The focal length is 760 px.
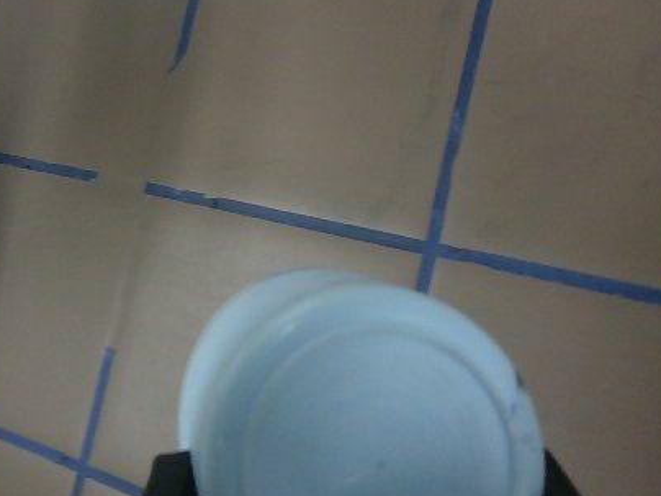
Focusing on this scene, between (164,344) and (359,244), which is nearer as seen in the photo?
(359,244)

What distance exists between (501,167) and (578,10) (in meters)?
0.12

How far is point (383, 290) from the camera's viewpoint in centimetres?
13.8

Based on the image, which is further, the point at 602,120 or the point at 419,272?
the point at 419,272

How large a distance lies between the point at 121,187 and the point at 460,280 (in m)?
0.30

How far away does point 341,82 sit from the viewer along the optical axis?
57.0 centimetres

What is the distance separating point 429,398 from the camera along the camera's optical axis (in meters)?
0.13

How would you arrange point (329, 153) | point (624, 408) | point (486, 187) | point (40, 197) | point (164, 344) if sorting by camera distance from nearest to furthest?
point (624, 408)
point (486, 187)
point (329, 153)
point (164, 344)
point (40, 197)

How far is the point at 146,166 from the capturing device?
0.63 m

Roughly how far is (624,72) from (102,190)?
42.1cm

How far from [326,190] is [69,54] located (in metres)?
0.29

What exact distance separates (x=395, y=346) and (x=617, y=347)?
0.39m

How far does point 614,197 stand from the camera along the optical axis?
19.37 inches

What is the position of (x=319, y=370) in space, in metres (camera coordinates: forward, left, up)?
(0.131, 0.002, -0.021)

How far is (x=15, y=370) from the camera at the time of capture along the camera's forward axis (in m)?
0.67

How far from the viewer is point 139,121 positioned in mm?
640

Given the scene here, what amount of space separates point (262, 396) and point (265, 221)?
0.46 metres

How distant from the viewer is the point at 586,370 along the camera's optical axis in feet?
1.62

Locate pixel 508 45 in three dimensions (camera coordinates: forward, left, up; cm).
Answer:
(52.3, -12.2, 14.0)

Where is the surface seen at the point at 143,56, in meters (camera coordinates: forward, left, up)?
(0.643, 0.161, 0.165)

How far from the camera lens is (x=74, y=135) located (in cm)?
66.7

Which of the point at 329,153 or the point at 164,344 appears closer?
the point at 329,153

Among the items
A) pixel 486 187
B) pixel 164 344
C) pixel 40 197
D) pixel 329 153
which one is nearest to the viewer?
pixel 486 187
